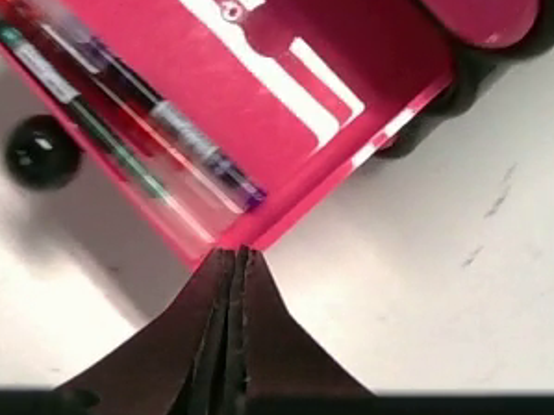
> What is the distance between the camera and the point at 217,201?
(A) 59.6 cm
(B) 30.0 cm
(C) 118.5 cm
B
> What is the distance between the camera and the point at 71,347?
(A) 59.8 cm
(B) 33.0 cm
B
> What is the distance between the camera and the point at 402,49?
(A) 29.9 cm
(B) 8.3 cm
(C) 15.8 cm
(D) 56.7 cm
A
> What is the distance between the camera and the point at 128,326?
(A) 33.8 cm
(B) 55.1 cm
A
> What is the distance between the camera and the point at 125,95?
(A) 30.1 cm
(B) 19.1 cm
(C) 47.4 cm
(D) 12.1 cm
A
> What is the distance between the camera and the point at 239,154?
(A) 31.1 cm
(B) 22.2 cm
A
